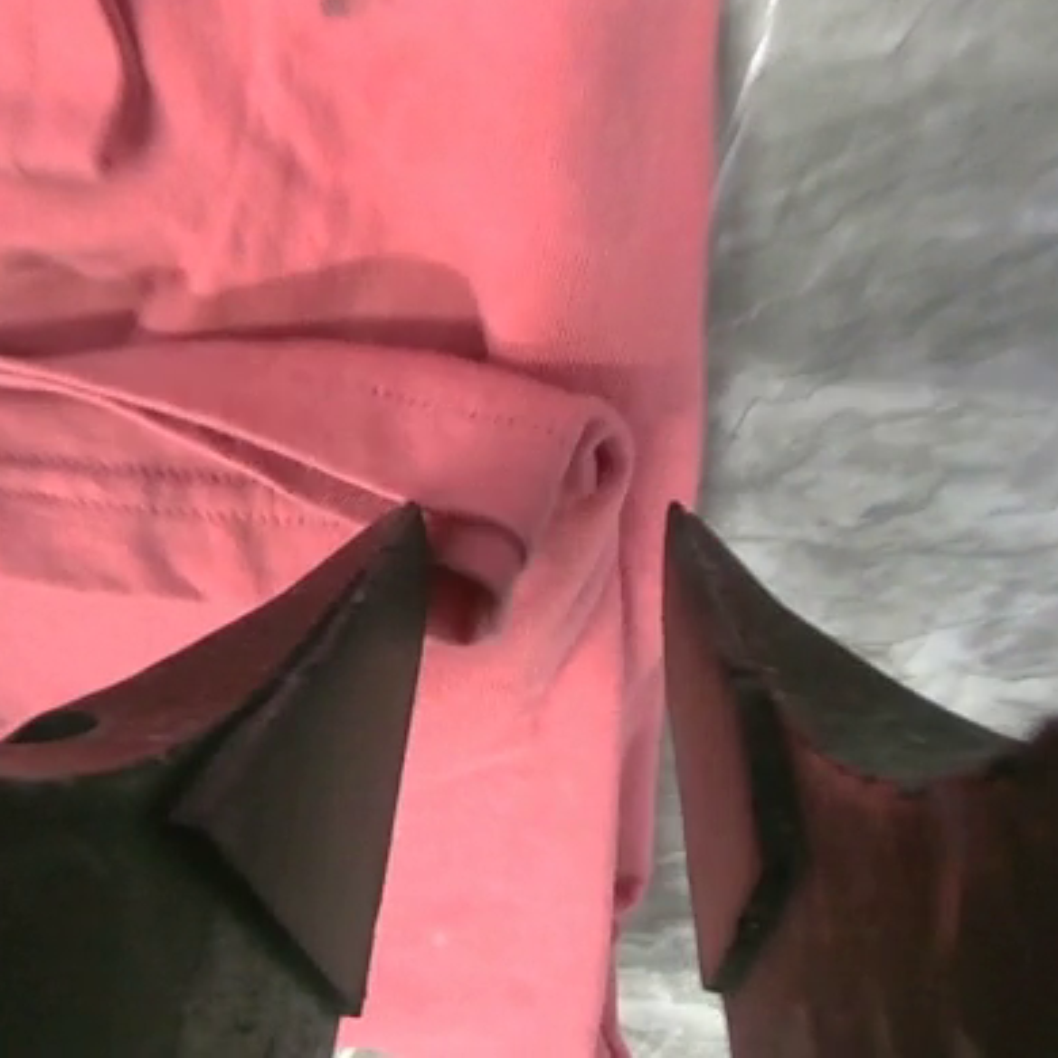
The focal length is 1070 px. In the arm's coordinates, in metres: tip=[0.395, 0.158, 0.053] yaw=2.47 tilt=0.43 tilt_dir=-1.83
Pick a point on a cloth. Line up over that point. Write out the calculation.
Cloth: at (204, 142)
Spot straight below the gripper: (539, 533)
Gap right in the image ~ -0.057 m
Gap up in the image ~ 0.046 m
Image right, in the arm's axes = (cos(yaw), sin(yaw)) = (cos(2.47), sin(2.47)) = (-0.783, 0.622)
Image up, in the arm's axes = (-sin(yaw), cos(yaw)) = (-0.622, -0.783)
Move = gap right * image right + gap up * image up = -0.057 * (-0.783, 0.622) + 0.046 * (-0.622, -0.783) = (0.016, -0.071) m
New position = tip + move = (0.395, 0.158) + (0.016, -0.071) = (0.411, 0.087) m
Distance to move = sqrt(0.016**2 + (-0.071)**2) = 0.073 m
Lined up to begin with (within 0.02 m)? 0.073 >= 0.02, so no
